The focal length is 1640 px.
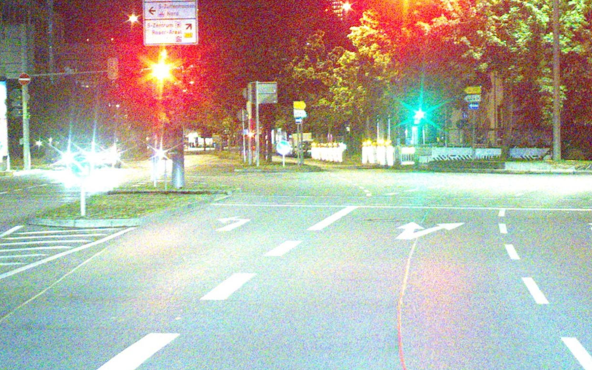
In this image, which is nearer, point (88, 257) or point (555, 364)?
point (555, 364)

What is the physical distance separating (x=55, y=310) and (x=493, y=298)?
4544 millimetres

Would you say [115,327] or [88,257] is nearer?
[115,327]

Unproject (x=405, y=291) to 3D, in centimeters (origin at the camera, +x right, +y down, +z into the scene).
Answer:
(113, 110, 1703)

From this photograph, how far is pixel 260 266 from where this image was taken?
65.7 ft

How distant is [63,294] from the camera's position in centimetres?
1648

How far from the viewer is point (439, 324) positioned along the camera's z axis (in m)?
14.1

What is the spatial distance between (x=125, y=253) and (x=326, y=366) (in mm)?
11076

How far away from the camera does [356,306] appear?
15.5 metres

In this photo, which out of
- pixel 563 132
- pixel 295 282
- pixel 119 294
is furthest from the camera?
pixel 563 132

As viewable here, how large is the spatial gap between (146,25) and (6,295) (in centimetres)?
2922

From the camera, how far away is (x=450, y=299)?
53.8ft

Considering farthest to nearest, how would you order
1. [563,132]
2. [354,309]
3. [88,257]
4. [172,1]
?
[563,132] > [172,1] > [88,257] > [354,309]

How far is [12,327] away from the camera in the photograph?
13.6 m

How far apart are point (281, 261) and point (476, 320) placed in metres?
6.60

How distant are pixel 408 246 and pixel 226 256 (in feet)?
11.1

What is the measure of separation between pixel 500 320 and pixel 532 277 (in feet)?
14.1

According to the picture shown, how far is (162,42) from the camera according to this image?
45.0 m

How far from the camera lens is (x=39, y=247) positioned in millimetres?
22871

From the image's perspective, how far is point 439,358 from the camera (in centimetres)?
1186

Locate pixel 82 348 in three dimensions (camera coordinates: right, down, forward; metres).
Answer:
(-1.58, 1.21, 12.19)

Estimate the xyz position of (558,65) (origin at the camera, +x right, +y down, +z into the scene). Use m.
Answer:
(12.47, -5.64, 77.66)

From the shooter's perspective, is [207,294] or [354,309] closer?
[354,309]
